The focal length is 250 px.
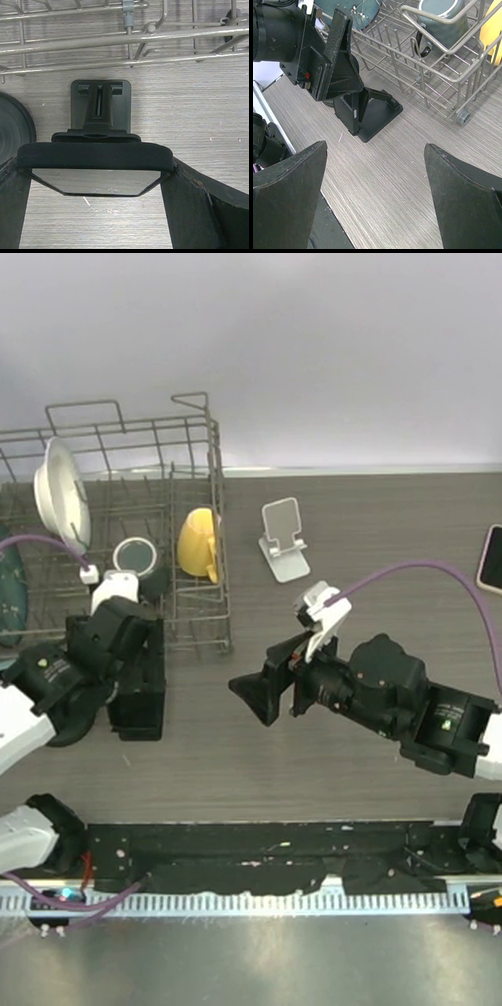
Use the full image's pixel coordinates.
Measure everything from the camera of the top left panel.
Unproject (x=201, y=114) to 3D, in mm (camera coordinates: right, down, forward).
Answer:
(89, -12, 302)

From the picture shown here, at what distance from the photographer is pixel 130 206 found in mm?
307

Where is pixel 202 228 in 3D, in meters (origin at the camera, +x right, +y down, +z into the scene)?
(0.027, 0.036, 0.088)

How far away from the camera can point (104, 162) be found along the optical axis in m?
0.103

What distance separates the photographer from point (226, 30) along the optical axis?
12.8cm

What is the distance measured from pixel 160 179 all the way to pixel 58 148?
56 mm

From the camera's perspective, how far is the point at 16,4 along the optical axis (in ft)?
0.899

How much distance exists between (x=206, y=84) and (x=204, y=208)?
0.769ft

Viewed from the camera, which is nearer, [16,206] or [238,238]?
[238,238]

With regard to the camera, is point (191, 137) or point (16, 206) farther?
point (191, 137)

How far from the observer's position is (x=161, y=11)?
0.288 metres

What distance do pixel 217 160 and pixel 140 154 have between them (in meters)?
0.228

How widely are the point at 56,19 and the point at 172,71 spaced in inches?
5.77

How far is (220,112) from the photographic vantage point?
0.993 feet

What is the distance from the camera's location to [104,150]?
0.105 meters

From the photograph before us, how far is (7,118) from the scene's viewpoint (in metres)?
0.271

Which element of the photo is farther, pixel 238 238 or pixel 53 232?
pixel 53 232

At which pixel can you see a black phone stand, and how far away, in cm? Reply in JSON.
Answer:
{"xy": [100, 103], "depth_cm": 23.7}
